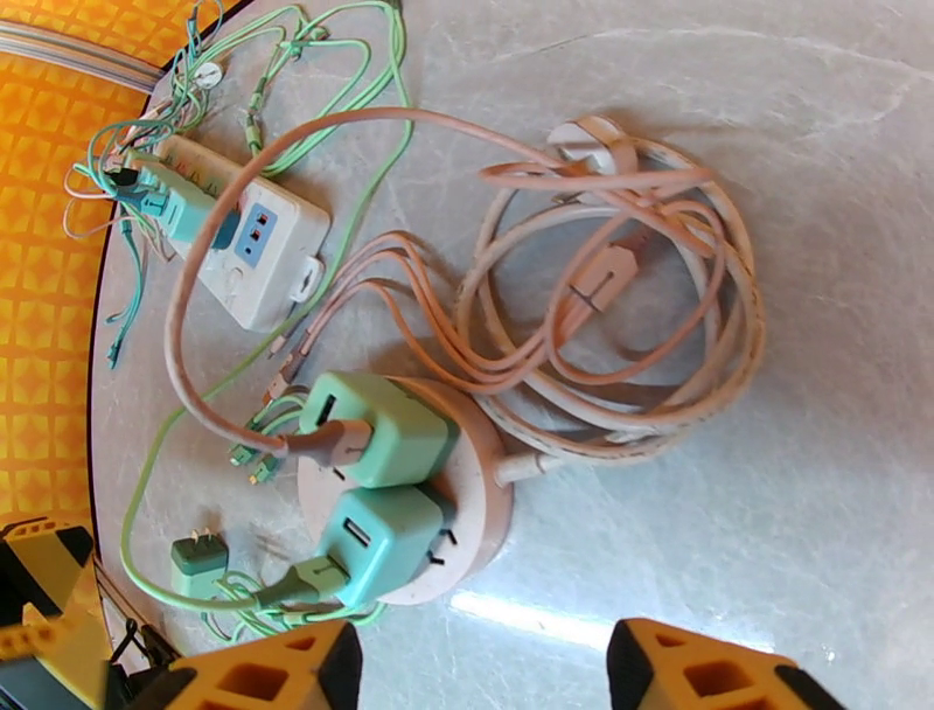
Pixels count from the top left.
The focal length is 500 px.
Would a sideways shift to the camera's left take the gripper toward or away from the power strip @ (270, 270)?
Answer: toward
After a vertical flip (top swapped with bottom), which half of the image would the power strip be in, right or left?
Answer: left
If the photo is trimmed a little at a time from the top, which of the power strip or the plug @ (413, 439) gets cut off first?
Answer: the power strip
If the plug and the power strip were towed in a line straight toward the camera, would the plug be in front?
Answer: yes
